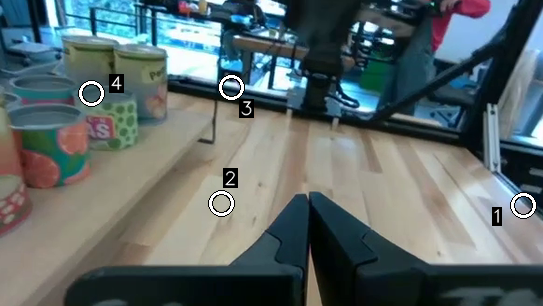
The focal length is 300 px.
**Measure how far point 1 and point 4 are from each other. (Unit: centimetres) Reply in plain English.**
Estimated: 65.1cm.

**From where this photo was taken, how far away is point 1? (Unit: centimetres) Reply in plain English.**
The depth is 47.7cm.

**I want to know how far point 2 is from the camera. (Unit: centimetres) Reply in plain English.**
Point 2 sits about 36.8cm away.

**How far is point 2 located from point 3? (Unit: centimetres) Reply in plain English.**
Around 45.9cm.

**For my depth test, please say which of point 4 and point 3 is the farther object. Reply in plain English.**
Point 3 is the farther one.

